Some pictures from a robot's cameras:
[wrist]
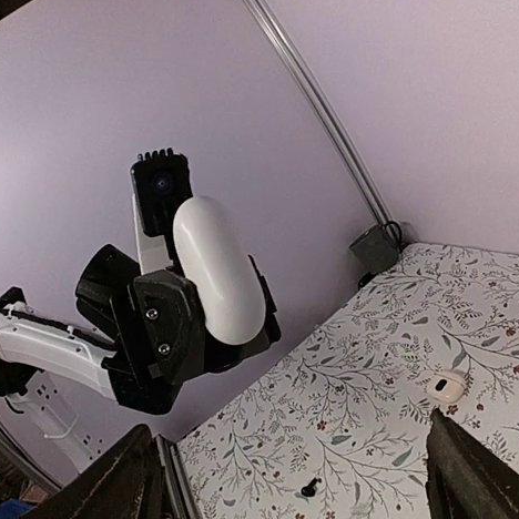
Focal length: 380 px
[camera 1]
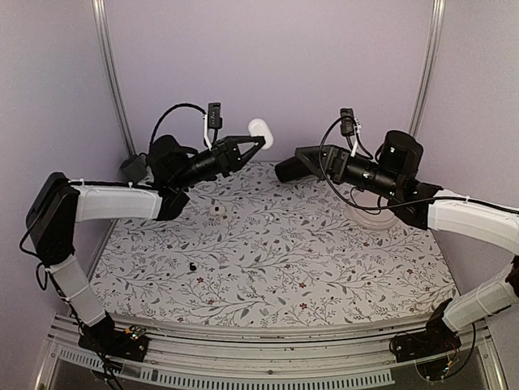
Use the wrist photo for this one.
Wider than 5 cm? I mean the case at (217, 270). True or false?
False.
